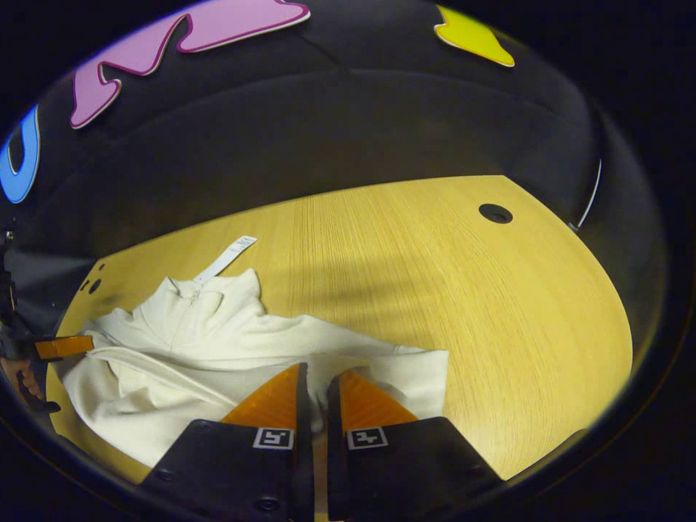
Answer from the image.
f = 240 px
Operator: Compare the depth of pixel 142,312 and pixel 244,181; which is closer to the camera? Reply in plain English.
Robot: That's pixel 142,312.
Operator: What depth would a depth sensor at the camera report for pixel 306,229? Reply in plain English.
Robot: The camera is 33.9 cm from pixel 306,229.
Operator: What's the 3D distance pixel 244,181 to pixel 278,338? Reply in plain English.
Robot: About 28.1 cm.
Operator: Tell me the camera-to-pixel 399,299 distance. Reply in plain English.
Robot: 23.0 cm from the camera.
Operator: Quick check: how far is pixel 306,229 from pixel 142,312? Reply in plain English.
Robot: I get 29.1 cm.
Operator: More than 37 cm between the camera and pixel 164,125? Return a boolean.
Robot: false
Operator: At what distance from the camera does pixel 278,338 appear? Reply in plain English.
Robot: The depth is 19.4 cm.
